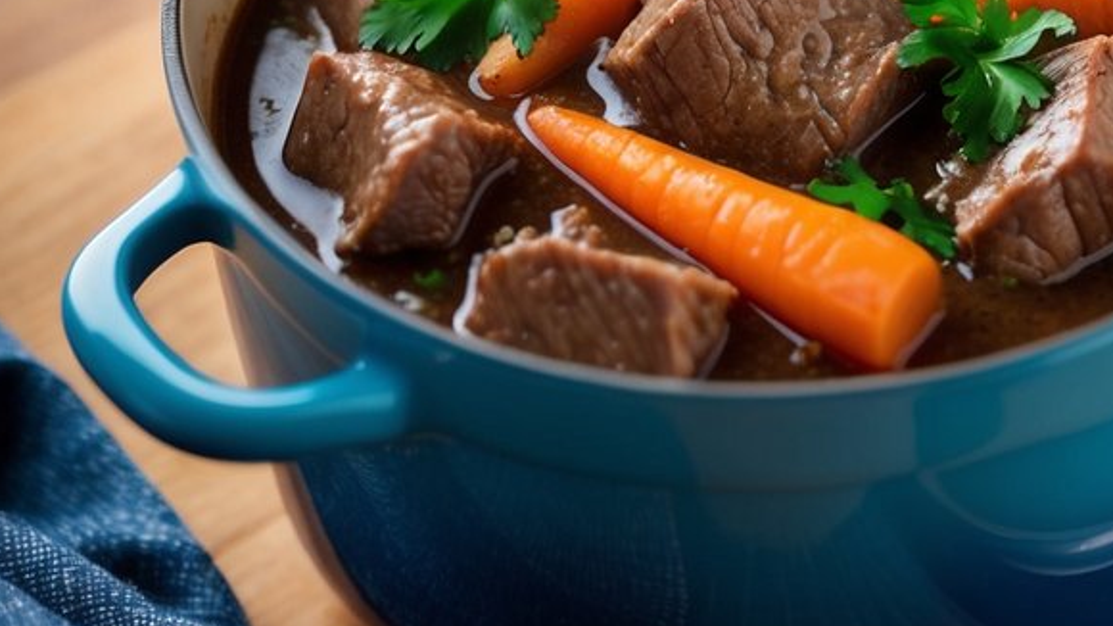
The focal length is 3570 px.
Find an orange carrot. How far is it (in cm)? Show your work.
Position in the image: (758, 237)
Edges: (530, 116), (927, 325)
Span in pixels = sqrt((927 - 530)^2 + (325 - 116)^2) = 449 px
Actual span ≈ 7.3 cm
Distance from the camera = focal length * actual span / span in pixels = 3570 * 7.3 / 449 = 58.0 cm
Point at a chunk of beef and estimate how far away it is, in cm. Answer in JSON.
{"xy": [768, 45], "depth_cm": 60.7}
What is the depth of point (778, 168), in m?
0.607
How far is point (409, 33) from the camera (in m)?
0.618
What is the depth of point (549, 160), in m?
0.613
